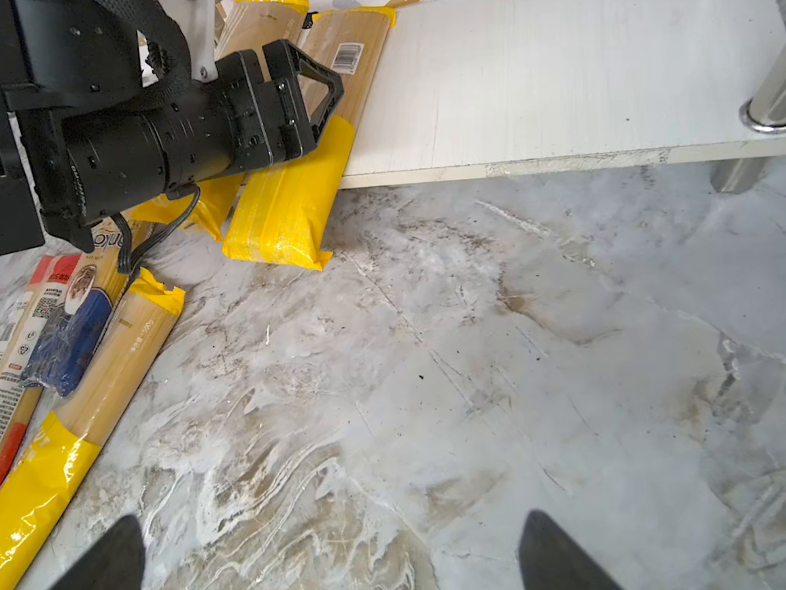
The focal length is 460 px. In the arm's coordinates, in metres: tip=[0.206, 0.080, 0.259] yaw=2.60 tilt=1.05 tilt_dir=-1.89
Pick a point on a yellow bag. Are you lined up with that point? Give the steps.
Yellow bag: at (281, 218)
Going straight down, the gripper lands at: (462, 557)
Error right in the picture ≈ -0.096 m
Error up in the picture ≈ 0.214 m
Picture right, in the arm's axes = (cos(yaw), sin(yaw)) = (cos(2.60), sin(2.60)) = (-0.857, 0.516)
Picture up, in the arm's axes = (-sin(yaw), cos(yaw)) = (-0.516, -0.857)
Move = error right · picture right + error up · picture up = -0.096 · (-0.857, 0.516) + 0.214 · (-0.516, -0.857) = (-0.028, -0.233) m
Target = tip + move = (0.206, 0.080) + (-0.028, -0.233) = (0.178, -0.153) m
Distance to move = √((-0.028)² + (-0.233)²) = 0.235 m
Lined up (within 0.02 m)? 0.235 ≥ 0.02, so no
